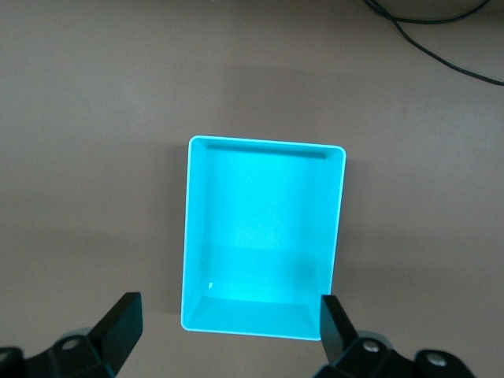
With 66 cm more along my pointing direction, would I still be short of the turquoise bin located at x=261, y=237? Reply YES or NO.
NO
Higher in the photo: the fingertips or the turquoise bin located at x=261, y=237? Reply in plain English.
The turquoise bin located at x=261, y=237 is higher in the photo.
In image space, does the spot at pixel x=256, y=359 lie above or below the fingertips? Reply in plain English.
The spot at pixel x=256, y=359 appears below the fingertips in the picture.
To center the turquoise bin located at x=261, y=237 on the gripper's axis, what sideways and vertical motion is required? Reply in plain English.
Shift 3.0 cm to the right and 8.0 cm down.
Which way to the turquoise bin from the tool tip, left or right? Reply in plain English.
The answer is right.
